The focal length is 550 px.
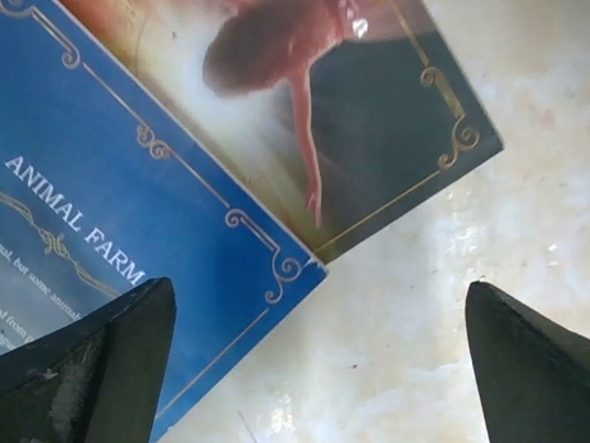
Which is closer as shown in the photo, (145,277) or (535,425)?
(535,425)

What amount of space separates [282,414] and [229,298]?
62 millimetres

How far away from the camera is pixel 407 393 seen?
0.23 metres

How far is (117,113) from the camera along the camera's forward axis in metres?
0.18

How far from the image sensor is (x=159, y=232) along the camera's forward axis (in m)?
0.19

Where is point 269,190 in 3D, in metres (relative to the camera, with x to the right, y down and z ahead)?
(-0.009, -0.011, 0.196)

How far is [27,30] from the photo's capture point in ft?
0.58

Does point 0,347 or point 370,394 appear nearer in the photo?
point 0,347

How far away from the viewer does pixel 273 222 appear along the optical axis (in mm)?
187

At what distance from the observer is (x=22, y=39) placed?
0.584 ft

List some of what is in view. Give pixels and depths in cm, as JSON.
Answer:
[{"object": "Animal Farm book", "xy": [19, 237], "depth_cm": 18.6}]

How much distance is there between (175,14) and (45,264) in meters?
0.09

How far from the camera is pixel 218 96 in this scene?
19.1 centimetres

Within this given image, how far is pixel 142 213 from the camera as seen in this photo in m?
0.19

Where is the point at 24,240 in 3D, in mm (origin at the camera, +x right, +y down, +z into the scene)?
(-90, 6, 186)

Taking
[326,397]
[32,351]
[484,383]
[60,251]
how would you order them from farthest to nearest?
[326,397], [60,251], [484,383], [32,351]

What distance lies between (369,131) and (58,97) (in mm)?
103

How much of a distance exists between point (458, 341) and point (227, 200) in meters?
0.12
